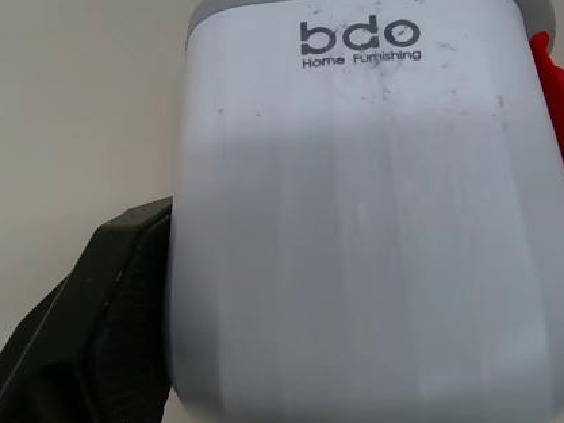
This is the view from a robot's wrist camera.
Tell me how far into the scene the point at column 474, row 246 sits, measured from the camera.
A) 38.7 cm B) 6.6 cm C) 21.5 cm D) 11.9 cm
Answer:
B)
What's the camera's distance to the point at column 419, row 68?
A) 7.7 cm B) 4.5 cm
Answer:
A)
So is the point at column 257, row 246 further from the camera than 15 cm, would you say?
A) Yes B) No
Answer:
B)
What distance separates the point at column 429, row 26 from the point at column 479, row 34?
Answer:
0.8 cm
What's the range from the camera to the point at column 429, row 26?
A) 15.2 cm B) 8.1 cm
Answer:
B)
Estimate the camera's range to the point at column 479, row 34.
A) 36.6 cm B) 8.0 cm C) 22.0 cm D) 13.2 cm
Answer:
B)
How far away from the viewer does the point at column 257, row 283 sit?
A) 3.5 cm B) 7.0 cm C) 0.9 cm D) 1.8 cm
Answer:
B)
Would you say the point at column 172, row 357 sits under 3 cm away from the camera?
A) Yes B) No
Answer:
B)
